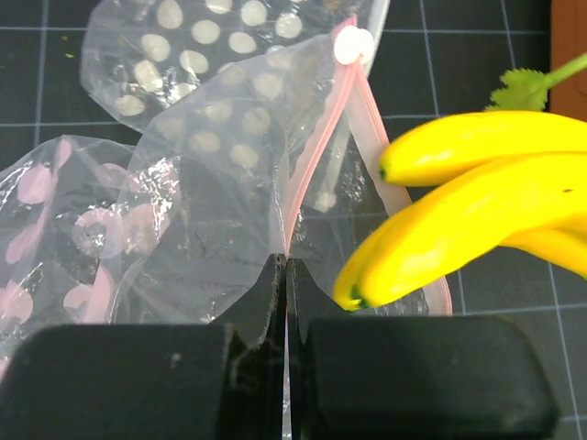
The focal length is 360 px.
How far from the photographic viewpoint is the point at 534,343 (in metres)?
0.367

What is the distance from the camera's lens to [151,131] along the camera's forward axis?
13.84 inches

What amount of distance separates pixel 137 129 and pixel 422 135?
0.294 m

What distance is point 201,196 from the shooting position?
0.321 meters

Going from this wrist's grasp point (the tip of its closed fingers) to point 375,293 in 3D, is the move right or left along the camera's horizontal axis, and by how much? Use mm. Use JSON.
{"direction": "right", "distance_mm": 35}

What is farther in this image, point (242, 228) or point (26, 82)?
point (26, 82)

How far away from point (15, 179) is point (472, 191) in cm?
39.0

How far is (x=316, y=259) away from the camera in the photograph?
1.148 ft

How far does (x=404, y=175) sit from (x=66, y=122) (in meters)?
0.348

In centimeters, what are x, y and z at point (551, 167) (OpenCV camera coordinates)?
(10.8, -2.3, 14.9)

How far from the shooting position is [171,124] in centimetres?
34.9

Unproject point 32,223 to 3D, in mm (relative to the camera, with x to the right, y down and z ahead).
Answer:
(-242, 1, 329)

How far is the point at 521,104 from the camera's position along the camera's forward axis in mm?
252

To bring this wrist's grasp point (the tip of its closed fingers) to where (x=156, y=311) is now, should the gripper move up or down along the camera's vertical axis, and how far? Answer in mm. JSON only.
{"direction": "down", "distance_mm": 60}

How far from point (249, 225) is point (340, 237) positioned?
0.314ft

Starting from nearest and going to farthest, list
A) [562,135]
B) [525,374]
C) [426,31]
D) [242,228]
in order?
[525,374] < [562,135] < [242,228] < [426,31]

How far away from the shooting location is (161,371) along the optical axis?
3.1 centimetres

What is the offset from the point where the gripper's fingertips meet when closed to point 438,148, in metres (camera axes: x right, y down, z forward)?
(0.071, -0.053, 0.018)

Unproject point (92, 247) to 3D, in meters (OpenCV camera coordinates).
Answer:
(-0.184, 0.023, 0.325)

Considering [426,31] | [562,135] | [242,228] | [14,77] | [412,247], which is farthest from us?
[426,31]

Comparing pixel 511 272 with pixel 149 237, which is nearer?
pixel 149 237

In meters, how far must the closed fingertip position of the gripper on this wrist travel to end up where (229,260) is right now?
0.177

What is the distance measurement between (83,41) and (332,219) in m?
0.312

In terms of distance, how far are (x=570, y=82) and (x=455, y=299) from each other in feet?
0.813

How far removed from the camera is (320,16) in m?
0.393

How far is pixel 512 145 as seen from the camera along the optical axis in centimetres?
16.5

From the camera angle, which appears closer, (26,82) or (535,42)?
(26,82)
